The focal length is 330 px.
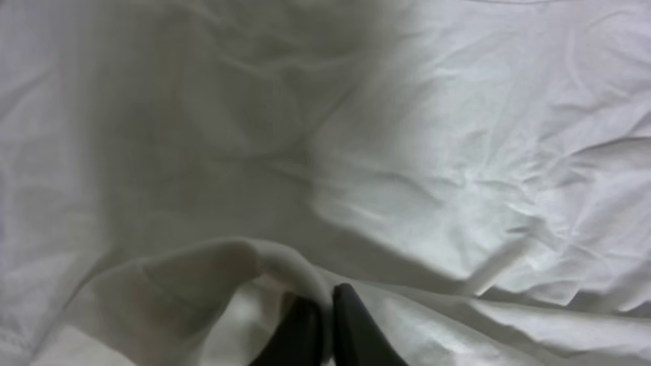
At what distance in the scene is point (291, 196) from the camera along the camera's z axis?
0.124m

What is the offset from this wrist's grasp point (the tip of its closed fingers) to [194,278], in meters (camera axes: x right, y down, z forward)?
(-0.044, -0.002, 0.015)

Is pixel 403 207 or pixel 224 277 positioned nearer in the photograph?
pixel 224 277

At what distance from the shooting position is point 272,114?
118 millimetres

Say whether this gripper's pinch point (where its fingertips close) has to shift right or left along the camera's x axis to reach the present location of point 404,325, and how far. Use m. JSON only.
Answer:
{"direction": "right", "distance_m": 0.031}

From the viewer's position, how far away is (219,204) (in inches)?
4.61

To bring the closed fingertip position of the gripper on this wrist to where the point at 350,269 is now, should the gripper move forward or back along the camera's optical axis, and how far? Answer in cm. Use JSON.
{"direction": "forward", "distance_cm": 2.9}

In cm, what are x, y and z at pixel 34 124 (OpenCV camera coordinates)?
(-8.7, -1.7, 9.6)

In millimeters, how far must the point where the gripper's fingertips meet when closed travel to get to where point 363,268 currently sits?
33

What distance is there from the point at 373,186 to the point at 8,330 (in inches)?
5.09

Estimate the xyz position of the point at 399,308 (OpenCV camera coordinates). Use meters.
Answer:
(0.028, 0.049, 0.129)

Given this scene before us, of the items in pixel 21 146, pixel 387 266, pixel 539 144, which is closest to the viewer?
pixel 21 146

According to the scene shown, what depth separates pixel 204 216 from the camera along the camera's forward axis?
0.116 m

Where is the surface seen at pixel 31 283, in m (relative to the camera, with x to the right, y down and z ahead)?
(-0.092, 0.031, 0.101)

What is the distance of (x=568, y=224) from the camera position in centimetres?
14.7

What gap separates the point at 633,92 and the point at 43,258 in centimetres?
26.9

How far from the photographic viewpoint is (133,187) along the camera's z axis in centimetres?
10.9

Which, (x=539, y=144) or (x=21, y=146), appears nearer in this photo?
(x=21, y=146)

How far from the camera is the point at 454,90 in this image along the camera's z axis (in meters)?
0.140

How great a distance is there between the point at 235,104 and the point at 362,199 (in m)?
0.060

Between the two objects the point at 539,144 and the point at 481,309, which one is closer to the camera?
the point at 481,309

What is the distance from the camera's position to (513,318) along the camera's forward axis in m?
0.142

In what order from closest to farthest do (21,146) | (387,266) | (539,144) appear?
(21,146) < (387,266) < (539,144)

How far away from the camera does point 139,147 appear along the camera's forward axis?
0.350 ft

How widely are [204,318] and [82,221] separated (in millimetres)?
50

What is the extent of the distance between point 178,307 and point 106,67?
0.264 ft
